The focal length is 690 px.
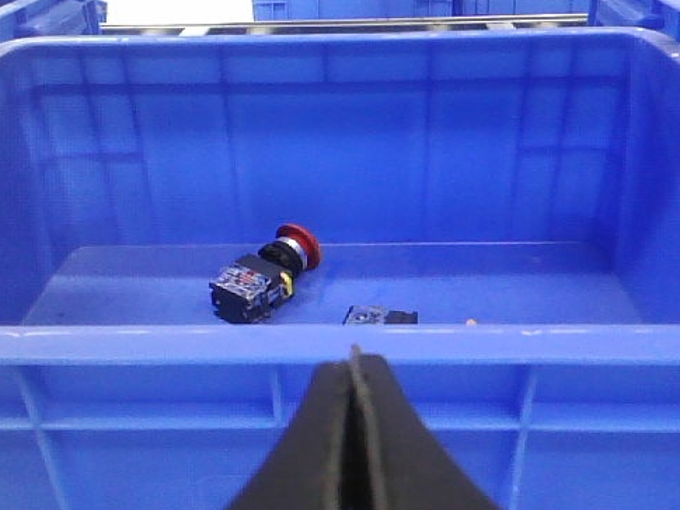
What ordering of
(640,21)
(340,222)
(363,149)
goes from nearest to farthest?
(363,149) → (340,222) → (640,21)

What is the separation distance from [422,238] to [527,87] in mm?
134

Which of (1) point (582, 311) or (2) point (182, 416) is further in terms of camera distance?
(1) point (582, 311)

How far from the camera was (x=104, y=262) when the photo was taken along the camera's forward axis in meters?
0.514

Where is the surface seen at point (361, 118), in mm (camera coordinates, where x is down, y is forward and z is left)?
(-94, 472, -15)

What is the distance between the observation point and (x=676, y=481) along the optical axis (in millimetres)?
212

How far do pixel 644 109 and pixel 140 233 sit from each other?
36.2 cm

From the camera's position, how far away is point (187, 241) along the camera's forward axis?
52.9cm

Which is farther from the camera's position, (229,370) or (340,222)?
(340,222)

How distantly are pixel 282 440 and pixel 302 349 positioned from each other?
0.308 ft

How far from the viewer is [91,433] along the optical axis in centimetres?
20.6

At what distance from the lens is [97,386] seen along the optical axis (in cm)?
19.5

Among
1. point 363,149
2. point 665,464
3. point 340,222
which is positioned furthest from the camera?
point 340,222

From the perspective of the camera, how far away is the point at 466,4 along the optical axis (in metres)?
1.757

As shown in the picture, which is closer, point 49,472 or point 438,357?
point 438,357

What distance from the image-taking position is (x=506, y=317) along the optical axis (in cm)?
45.0

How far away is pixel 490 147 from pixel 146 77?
0.790 feet

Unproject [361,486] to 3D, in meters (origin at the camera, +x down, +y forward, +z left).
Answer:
(0.031, 0.095, -0.003)

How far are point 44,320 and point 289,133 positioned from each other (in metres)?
0.205

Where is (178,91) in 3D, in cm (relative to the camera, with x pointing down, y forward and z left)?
(-11.1, 46.6, 11.0)

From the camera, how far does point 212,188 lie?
504 mm

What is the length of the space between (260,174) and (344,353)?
13.11 inches

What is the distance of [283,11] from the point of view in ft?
4.782
